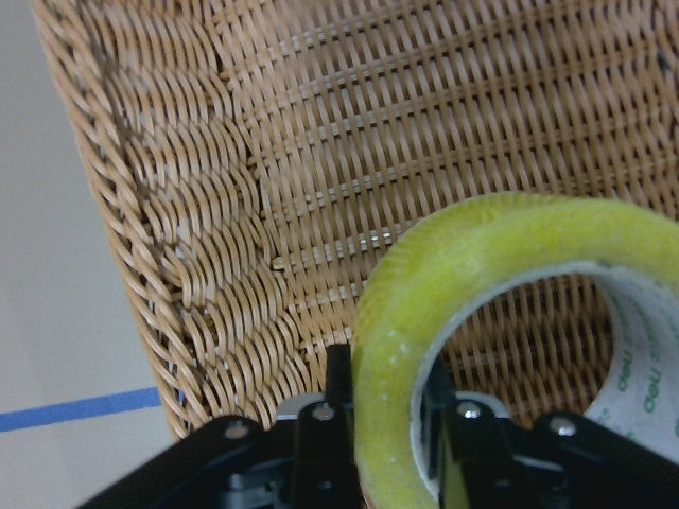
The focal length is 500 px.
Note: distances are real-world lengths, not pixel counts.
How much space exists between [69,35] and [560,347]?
22.9 centimetres

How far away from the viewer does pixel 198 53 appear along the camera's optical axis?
21.4 centimetres

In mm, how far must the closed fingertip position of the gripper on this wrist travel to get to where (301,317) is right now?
79

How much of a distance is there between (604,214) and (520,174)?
0.096m

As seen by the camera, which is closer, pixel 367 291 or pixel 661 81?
pixel 367 291

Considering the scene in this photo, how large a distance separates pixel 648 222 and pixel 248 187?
0.156 metres

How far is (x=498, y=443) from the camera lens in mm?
98

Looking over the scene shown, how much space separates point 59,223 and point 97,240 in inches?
0.80

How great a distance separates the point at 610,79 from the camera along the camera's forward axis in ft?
0.674

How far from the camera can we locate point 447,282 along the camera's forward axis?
0.406 ft

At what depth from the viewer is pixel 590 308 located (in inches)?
8.61

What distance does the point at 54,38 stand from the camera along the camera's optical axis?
16.6 cm

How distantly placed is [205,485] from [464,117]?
17.6cm

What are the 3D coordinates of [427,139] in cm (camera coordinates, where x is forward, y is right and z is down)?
(21.5, 3.4, -4.9)

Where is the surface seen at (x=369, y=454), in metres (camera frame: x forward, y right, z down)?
(0.129, 0.006, 0.052)

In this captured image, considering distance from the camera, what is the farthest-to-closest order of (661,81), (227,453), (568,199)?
(661,81)
(568,199)
(227,453)

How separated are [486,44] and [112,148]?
153mm

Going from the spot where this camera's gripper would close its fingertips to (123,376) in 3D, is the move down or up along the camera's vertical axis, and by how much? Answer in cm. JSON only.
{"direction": "down", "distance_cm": 2.6}

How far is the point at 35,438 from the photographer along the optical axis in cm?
26.8

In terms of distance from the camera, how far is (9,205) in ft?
0.807

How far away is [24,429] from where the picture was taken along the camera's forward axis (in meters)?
0.267

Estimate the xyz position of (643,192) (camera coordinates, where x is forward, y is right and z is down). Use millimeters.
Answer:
(208, 124, -25)

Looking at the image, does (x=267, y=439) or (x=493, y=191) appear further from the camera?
(x=493, y=191)

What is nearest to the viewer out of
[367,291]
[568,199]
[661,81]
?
[568,199]

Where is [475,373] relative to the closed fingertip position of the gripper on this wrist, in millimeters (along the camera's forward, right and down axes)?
(70, 48, 17)

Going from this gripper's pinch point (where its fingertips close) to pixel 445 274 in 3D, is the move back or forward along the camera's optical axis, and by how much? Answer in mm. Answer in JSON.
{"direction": "back", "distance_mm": 35}
